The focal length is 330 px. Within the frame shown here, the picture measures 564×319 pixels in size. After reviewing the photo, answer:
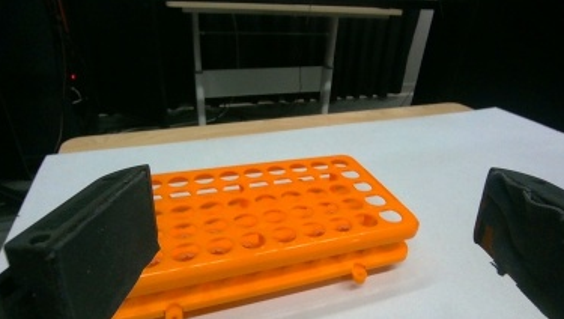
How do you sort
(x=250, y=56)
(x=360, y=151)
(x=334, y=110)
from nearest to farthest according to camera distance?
(x=360, y=151), (x=250, y=56), (x=334, y=110)

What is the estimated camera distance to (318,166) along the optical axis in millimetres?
339

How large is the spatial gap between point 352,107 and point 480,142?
198.7 centimetres

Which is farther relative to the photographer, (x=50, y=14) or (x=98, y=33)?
(x=98, y=33)

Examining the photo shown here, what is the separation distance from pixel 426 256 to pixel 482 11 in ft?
4.264

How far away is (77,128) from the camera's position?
4.557 feet

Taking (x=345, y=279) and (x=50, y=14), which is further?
(x=50, y=14)

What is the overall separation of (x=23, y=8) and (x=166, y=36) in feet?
3.031

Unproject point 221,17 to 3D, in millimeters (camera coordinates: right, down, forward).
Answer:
(-343, -810, 1874)

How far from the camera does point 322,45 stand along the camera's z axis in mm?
2218

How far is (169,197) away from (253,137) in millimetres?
232

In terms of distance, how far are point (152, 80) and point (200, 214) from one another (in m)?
1.548

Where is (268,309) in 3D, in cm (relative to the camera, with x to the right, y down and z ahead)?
(-1.0, 10.8, 23.2)

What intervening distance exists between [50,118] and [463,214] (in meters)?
1.440

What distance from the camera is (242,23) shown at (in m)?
1.935

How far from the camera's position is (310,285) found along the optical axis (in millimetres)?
253

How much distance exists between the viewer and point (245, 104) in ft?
7.821

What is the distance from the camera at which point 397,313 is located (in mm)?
235

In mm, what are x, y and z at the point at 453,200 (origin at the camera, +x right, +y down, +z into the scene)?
(196, 47, 369)

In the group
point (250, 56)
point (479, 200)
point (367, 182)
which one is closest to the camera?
point (367, 182)

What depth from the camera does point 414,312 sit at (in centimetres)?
23.7

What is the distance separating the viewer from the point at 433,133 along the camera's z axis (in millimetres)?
541

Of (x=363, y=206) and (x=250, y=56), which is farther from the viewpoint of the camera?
(x=250, y=56)
